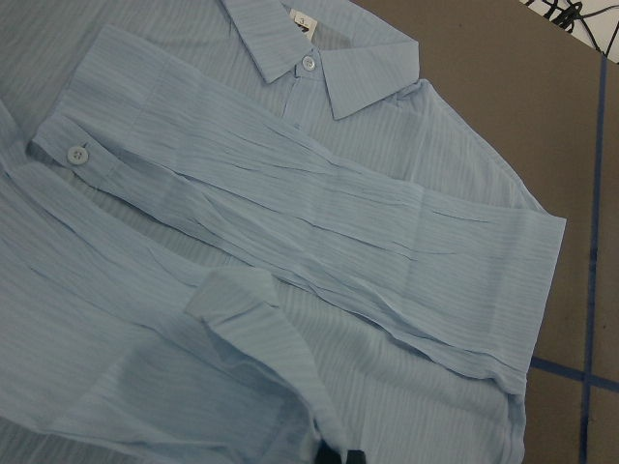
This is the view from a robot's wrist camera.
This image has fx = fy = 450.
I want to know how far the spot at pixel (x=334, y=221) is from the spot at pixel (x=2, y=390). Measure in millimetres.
The Euclidean distance from the spot at pixel (x=334, y=221) to the spot at pixel (x=2, y=390) measures 243 mm.
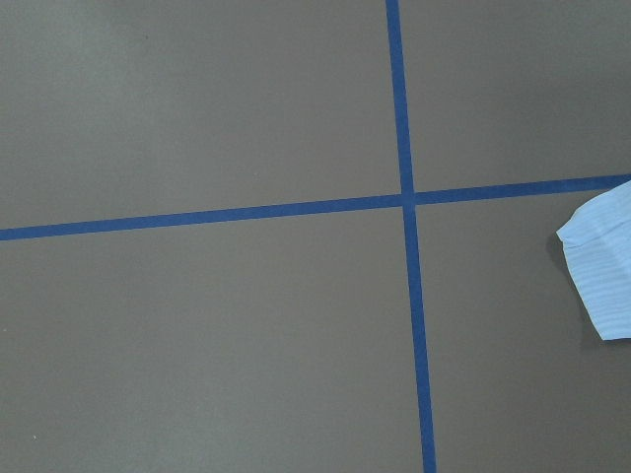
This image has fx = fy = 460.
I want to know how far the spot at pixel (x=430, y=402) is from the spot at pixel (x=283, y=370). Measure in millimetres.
The Euclidean distance from the spot at pixel (x=430, y=402) to the spot at pixel (x=283, y=370) measures 121 mm.
